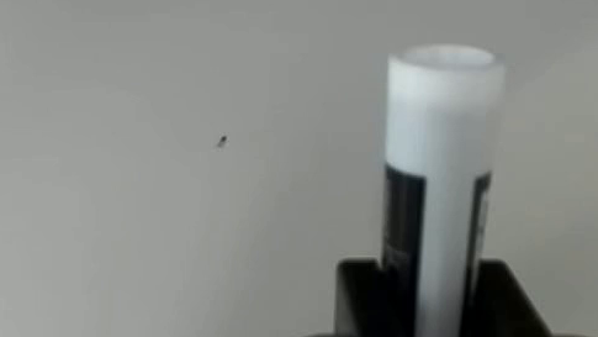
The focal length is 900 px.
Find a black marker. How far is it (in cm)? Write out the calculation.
Pixel: (442, 110)
Edge pixels: (382, 228), (483, 234)
Apparent size = sqrt((483 - 382)**2 + (234 - 228)**2) = 101 px
True size ~ 1.7 cm
Distance from the camera = focal length * true size / apparent size = 900 * 1.7 / 101 = 15.1 cm
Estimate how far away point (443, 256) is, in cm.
15.0
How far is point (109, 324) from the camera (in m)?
0.25
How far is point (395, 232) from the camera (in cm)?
15.2
